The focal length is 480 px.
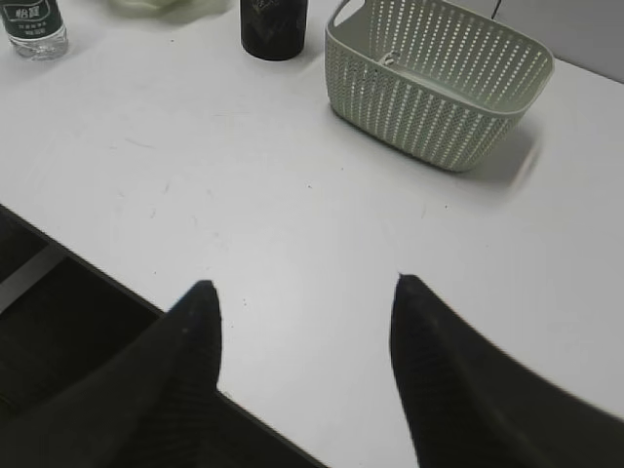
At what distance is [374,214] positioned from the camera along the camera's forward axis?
1.404ft

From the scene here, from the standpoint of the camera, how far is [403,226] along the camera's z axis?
422mm

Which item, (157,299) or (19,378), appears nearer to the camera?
(157,299)

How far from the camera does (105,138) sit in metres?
0.454

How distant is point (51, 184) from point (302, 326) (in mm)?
250

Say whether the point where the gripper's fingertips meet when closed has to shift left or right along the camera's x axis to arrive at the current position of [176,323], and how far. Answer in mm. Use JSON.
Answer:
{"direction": "left", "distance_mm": 26}

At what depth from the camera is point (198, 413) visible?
99 millimetres

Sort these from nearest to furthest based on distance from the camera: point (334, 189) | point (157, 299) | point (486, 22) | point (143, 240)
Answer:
point (157, 299), point (143, 240), point (334, 189), point (486, 22)

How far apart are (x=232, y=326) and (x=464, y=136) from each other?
254 mm

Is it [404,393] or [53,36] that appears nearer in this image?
[404,393]

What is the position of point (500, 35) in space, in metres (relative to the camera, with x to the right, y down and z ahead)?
(0.189, -0.182, 0.489)

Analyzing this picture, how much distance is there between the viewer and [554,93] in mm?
570

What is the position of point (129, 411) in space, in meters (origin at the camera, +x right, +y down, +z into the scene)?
(-0.026, 0.027, 0.067)

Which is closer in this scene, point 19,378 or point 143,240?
point 143,240

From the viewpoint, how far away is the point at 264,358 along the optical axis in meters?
0.337

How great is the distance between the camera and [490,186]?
1.520 feet

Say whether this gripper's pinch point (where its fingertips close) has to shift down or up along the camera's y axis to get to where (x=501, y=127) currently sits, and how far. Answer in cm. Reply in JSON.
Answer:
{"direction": "up", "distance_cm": 10.0}

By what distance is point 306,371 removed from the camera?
1.095 feet

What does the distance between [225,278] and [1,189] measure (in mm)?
210

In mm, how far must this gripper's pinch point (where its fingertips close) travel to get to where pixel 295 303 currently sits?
248

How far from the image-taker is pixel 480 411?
0.224 feet

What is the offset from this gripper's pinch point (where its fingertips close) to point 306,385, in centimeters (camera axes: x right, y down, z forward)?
(-0.4, 9.1, 20.7)

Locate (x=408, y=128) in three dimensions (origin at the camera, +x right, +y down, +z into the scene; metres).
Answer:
(0.088, -0.082, 0.448)

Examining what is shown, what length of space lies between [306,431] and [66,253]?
0.757 feet

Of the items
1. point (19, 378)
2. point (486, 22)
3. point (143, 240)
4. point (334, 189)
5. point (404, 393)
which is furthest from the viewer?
point (19, 378)

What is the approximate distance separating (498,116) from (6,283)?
113.4cm

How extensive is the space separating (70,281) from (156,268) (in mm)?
893
